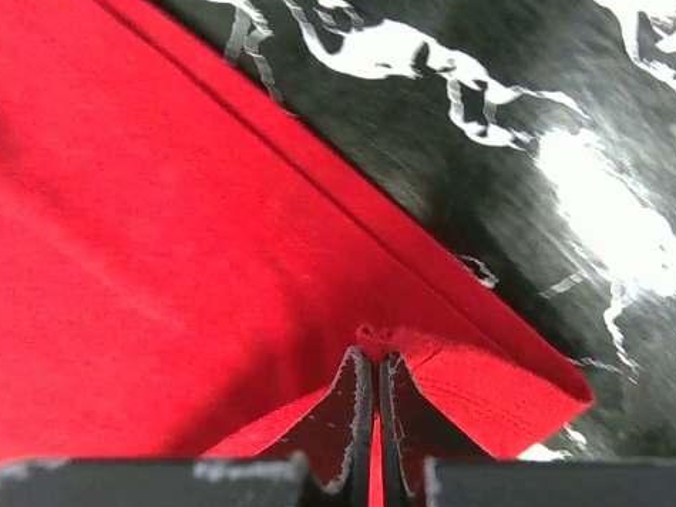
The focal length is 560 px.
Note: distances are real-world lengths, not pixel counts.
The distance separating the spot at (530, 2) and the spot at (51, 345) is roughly 222 millimeters.
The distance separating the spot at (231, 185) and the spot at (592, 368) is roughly 140 millimeters.
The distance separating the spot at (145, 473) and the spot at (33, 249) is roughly 218 millimeters.
